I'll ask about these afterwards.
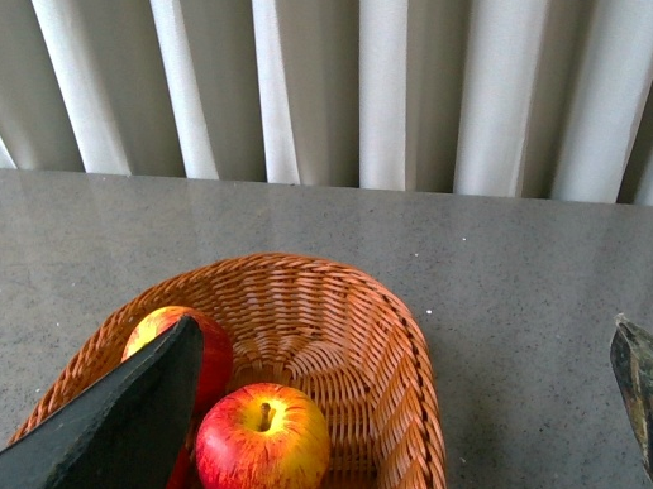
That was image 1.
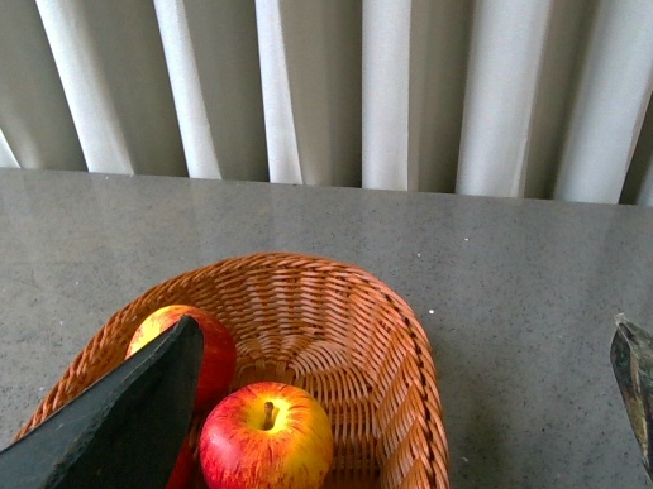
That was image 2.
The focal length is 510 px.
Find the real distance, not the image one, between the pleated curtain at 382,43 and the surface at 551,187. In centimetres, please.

31.4 centimeters

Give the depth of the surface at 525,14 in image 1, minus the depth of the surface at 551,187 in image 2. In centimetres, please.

-16.4 centimeters

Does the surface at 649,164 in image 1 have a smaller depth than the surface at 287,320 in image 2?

No

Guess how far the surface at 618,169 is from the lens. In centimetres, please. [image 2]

61.2 centimeters

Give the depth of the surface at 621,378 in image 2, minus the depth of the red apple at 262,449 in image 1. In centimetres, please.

-16.9 centimeters

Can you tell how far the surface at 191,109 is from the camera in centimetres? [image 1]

64.9 centimeters

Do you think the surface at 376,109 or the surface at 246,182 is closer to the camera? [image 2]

The surface at 376,109

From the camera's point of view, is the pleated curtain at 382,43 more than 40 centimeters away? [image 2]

Yes

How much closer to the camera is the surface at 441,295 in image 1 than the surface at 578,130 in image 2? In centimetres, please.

11.9 centimeters

